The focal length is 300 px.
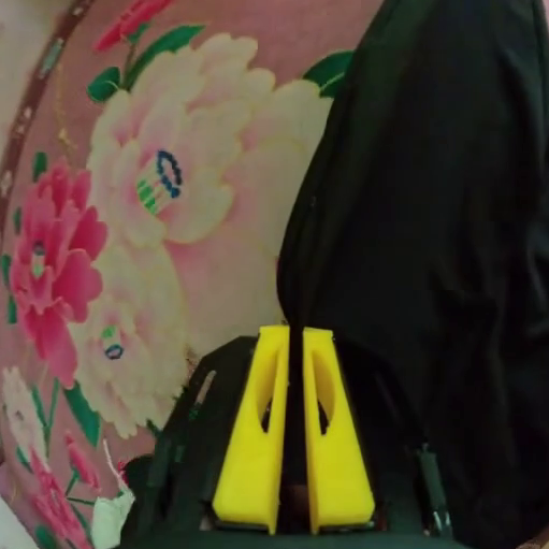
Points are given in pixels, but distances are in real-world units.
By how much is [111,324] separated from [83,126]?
549 millimetres

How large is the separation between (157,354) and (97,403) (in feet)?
0.933

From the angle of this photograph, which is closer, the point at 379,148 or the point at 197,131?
the point at 379,148

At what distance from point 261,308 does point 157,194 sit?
29.0 centimetres

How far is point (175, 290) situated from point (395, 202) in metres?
0.350

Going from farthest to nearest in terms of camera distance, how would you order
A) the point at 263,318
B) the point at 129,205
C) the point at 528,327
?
the point at 129,205 → the point at 263,318 → the point at 528,327

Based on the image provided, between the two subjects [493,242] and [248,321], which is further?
[248,321]

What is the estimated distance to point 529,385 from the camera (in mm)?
230

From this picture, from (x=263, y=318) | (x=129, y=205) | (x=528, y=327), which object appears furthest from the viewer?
(x=129, y=205)

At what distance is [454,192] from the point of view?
28.2 centimetres

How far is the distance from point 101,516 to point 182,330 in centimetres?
52.0

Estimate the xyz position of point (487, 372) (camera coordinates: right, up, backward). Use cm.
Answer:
(22.0, -9.3, -25.0)

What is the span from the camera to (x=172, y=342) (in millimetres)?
476

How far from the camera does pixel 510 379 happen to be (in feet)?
0.788

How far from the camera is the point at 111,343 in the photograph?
56.1 cm

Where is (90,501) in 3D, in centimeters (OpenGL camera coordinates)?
(-59.7, -66.2, -65.7)

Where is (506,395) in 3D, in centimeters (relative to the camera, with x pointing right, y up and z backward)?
(24.4, -11.7, -23.8)

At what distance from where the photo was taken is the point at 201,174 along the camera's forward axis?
464mm

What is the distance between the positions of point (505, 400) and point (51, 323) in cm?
99.9

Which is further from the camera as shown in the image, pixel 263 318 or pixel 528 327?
pixel 263 318

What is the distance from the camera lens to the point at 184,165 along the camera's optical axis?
48.4cm

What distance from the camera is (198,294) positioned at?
452 millimetres

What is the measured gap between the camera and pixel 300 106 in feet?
1.282
